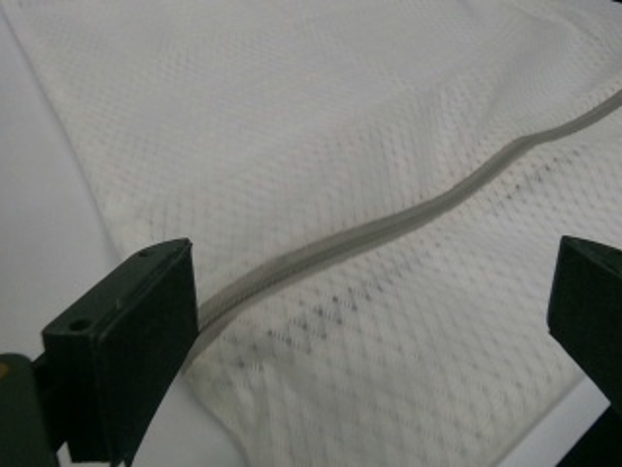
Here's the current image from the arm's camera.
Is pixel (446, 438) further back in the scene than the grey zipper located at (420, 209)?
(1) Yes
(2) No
2
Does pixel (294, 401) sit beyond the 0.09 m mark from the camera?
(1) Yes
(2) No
1
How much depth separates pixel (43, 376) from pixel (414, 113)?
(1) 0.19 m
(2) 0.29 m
1
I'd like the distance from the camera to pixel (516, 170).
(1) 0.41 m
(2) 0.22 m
2
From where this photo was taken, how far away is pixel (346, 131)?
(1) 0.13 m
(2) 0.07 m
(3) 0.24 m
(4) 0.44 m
3
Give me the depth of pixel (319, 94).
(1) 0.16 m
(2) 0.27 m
2
